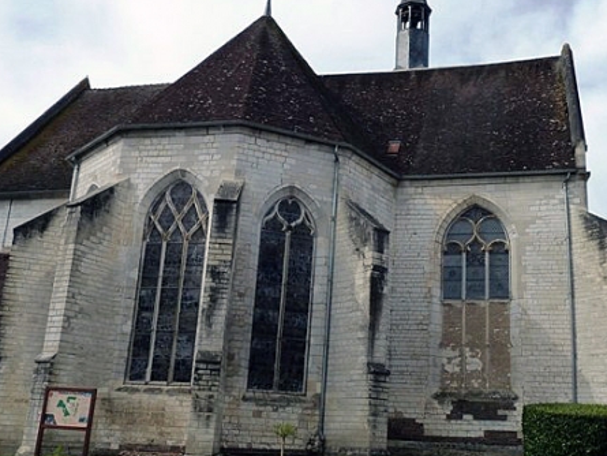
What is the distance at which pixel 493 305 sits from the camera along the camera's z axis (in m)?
20.3

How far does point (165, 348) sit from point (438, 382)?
7.29 metres

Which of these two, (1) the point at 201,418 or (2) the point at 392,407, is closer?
(1) the point at 201,418

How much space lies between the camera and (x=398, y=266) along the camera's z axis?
21.2 metres

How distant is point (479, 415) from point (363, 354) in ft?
14.5

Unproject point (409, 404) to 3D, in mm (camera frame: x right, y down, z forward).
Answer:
(2814, 4651, 19927)

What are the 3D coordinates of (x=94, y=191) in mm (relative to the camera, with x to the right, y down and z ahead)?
(-5399, -949, 20012)

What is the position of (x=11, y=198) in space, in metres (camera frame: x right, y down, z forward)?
(-9.52, -0.98, 25.40)

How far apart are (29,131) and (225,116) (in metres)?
12.6

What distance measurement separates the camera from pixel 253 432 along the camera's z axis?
652 inches

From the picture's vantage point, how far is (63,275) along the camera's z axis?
1766cm

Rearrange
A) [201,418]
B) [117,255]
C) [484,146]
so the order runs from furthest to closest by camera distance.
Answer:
[484,146], [117,255], [201,418]

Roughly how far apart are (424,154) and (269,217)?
6389mm

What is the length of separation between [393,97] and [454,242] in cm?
642

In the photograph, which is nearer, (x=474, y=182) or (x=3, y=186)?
(x=474, y=182)

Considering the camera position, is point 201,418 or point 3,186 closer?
point 201,418

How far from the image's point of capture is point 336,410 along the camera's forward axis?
17070 millimetres

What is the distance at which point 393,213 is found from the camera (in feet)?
70.7

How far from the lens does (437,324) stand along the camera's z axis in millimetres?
20493

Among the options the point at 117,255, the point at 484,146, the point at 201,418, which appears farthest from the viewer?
the point at 484,146

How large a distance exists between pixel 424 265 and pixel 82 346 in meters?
9.21

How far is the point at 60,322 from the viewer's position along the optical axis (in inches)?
676

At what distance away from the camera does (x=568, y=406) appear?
18.0 meters
